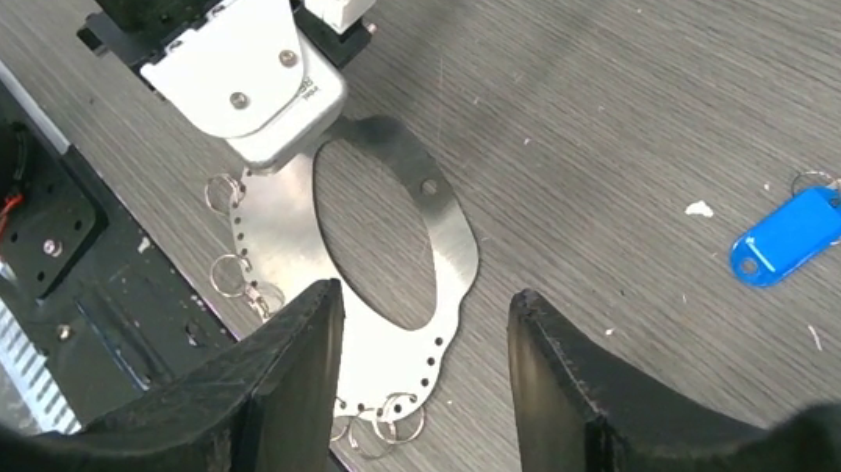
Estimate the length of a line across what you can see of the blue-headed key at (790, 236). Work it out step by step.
True size ≈ 2.2 cm
Endpoints: (772, 211), (807, 259)
Size in the image = √((807 − 772)² + (259 − 211)²) = 59 px
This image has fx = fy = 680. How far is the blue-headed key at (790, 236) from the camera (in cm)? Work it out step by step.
Distance = focal length × true size / size in the image = 680 × 2.2 / 59 = 25.4 cm
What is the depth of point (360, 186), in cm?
34.8
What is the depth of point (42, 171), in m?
0.434
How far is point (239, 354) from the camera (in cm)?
10.3
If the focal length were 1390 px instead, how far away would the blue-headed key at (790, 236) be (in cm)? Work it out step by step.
Distance = focal length × true size / size in the image = 1390 × 2.2 / 59 = 51.8 cm
